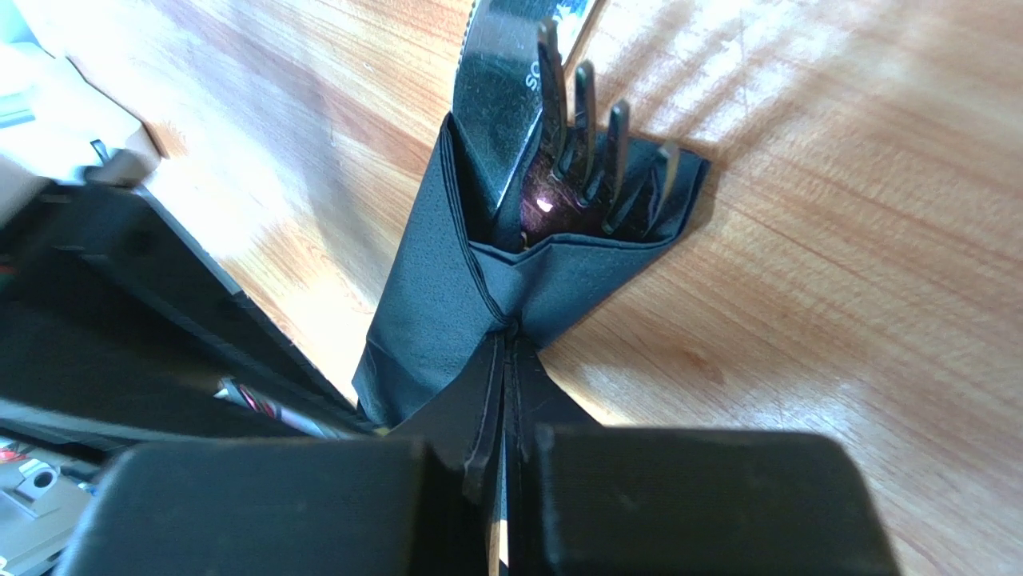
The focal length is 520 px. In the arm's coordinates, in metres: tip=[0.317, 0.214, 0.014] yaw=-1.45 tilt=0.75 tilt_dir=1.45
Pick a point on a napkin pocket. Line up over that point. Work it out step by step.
Napkin pocket: at (444, 299)
Where the gripper would land: (515, 335)
Error right in the picture ≈ -0.016 m
Error up in the picture ≈ 0.013 m
Picture right, in the arm's axes = (cos(yaw), sin(yaw)) = (cos(-1.45), sin(-1.45)) = (0.121, -0.993)
Picture up, in the arm's axes = (-sin(yaw), cos(yaw)) = (0.993, 0.121)
Move = error right × picture right + error up × picture up = -0.016 × (0.121, -0.993) + 0.013 × (0.993, 0.121) = (0.011, 0.017) m
Goal = tip + move = (0.317, 0.214) + (0.011, 0.017) = (0.328, 0.231) m
Distance to move = √(0.011² + 0.017²) = 0.02025 m
Lined up before the move (within 0.02 m)? 0.02025 ≥ 0.02, so no
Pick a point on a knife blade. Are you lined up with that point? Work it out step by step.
Knife blade: at (499, 72)
Where the gripper would land: (515, 335)
Error right in the picture ≈ 0.001 m
Error up in the picture ≈ 0.077 m
Picture right, in the arm's axes = (cos(yaw), sin(yaw)) = (cos(-1.45), sin(-1.45)) = (0.121, -0.993)
Picture up, in the arm's axes = (-sin(yaw), cos(yaw)) = (0.993, 0.121)
Move = error right × picture right + error up × picture up = 0.001 × (0.121, -0.993) + 0.077 × (0.993, 0.121) = (0.077, 0.008) m
Goal = tip + move = (0.317, 0.214) + (0.077, 0.008) = (0.394, 0.222) m
Distance to move = √(0.077² + 0.008²) = 0.077 m
Lined up (within 0.02 m)? 0.077 ≥ 0.02, so no
